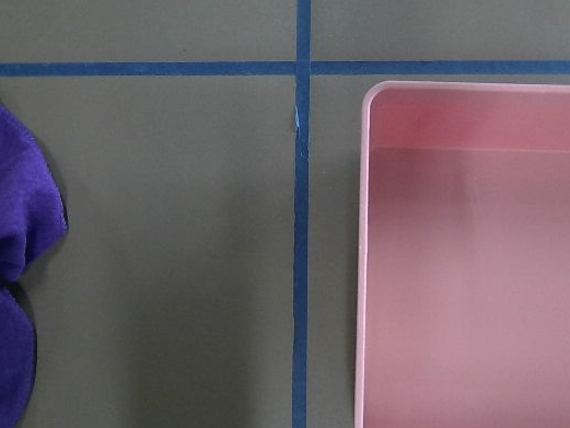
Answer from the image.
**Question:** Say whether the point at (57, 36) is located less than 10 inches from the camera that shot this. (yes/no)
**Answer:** No

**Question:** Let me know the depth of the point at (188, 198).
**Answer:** 14.7 inches

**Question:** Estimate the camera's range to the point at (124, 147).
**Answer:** 15.0 inches

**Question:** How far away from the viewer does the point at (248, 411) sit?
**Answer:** 13.9 inches

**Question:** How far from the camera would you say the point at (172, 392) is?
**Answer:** 14.2 inches

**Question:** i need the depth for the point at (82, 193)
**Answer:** 15.0 inches

